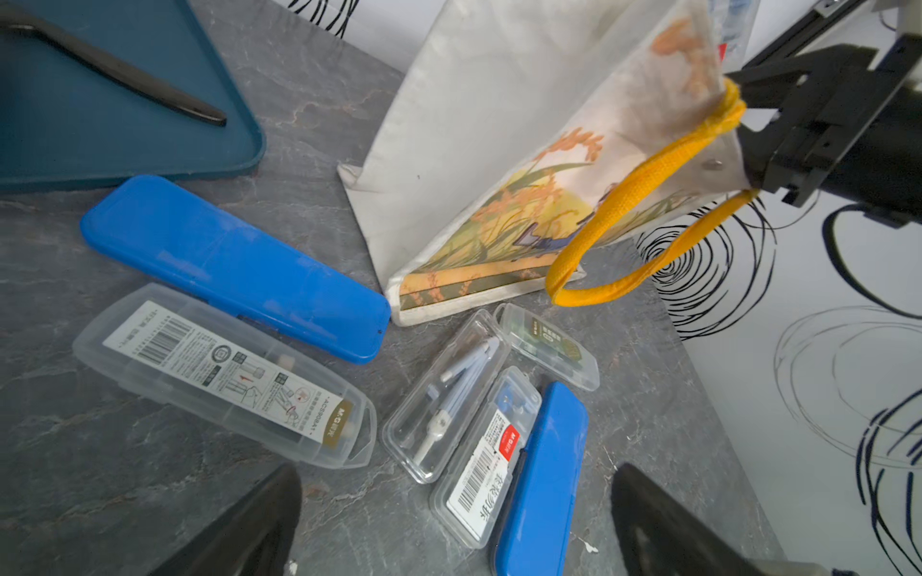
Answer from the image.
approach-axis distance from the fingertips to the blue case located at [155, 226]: 106 millimetres
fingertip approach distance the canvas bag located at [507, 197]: 142 millimetres
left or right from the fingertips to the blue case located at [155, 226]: left
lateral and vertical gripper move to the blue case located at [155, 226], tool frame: left by 162 millimetres, then up by 39 millimetres
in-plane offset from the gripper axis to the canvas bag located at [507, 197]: right by 31 millimetres, then up by 46 millimetres
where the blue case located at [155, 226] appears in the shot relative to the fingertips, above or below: above
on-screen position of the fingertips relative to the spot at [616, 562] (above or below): above
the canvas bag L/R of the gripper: right
